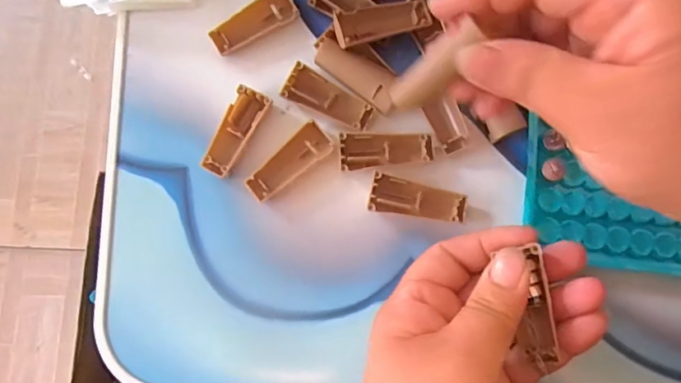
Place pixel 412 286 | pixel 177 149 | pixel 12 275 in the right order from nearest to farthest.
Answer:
pixel 412 286
pixel 177 149
pixel 12 275

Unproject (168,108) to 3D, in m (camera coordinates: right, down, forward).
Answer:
(-0.097, -0.046, 0.291)

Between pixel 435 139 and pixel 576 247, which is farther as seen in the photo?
pixel 435 139

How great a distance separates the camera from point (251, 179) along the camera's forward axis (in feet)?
0.883

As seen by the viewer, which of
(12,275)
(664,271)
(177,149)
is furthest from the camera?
(12,275)

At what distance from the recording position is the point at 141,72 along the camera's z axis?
0.965ft

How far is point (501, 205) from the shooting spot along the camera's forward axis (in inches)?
10.57

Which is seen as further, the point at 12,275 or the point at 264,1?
the point at 12,275

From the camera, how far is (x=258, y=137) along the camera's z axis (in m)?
0.277

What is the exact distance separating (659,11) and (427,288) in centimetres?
13.1

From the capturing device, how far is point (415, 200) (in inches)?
10.34

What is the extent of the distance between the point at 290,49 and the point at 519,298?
0.183 m

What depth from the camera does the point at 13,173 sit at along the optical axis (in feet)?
2.751

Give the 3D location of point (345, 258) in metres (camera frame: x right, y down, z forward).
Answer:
(0.003, 0.035, 0.269)

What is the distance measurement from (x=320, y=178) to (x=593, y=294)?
14.0 centimetres

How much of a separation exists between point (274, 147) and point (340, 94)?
0.045m

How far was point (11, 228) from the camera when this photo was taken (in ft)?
2.718

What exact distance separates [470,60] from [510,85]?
0.017 meters

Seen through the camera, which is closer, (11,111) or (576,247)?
(576,247)

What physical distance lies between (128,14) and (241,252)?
0.157m

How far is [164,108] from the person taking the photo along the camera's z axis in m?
0.291

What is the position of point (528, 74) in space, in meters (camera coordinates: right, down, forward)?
(0.066, -0.041, 0.180)

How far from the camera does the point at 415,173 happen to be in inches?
10.49
